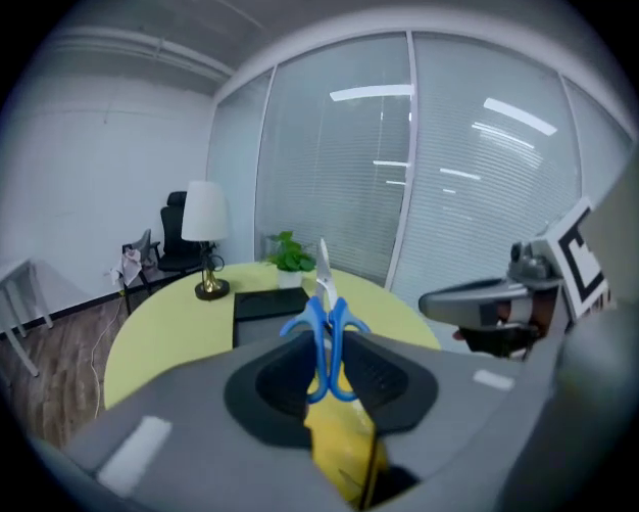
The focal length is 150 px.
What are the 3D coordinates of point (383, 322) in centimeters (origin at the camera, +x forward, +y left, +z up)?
(47.2, -21.4, -22.4)

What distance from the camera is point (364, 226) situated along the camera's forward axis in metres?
0.818

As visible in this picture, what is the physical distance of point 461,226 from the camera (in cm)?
57.7

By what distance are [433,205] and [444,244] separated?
201mm

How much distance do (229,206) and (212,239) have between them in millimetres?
1248

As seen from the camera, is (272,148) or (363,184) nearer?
(363,184)

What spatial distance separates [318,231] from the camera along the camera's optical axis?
96.5cm

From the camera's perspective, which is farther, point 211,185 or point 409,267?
point 409,267

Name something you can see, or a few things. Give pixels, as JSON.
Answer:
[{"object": "handles", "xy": [326, 341]}]

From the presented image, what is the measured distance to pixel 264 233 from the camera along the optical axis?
3.984 ft

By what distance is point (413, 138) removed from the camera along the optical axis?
581 mm

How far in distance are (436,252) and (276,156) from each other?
1221mm

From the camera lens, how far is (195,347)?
28.0 cm

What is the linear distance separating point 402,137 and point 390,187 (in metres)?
0.280

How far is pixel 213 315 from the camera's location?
0.404m

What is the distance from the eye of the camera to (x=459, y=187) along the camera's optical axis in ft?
1.784

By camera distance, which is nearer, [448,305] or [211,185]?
[448,305]

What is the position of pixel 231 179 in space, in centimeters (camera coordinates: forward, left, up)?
(133.1, 88.8, 76.7)
